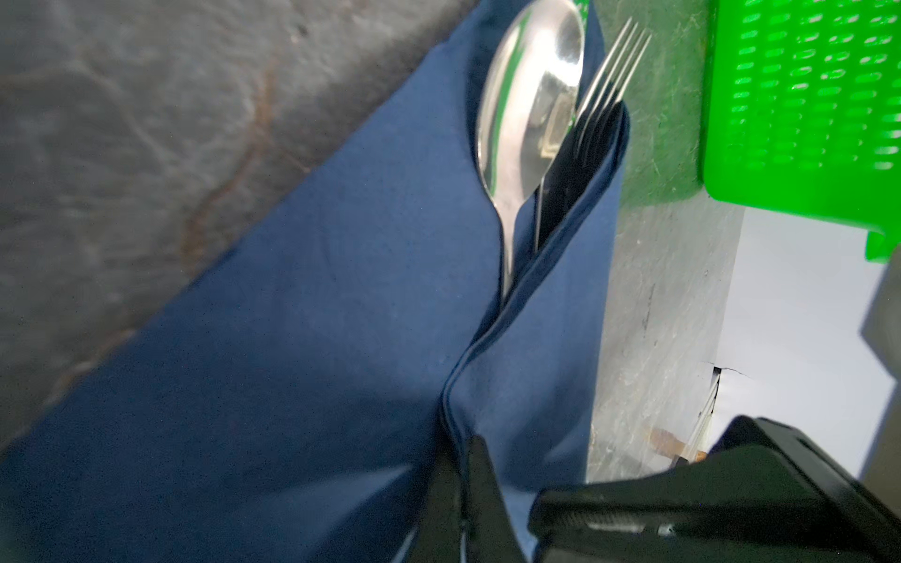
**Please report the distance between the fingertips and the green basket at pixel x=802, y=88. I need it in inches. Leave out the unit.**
10

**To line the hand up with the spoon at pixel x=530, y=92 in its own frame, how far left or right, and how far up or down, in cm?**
right by 2, then up by 9

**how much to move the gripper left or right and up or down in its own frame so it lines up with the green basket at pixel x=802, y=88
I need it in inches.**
right by 8, then up by 4

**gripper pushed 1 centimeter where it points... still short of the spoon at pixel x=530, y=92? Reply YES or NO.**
YES

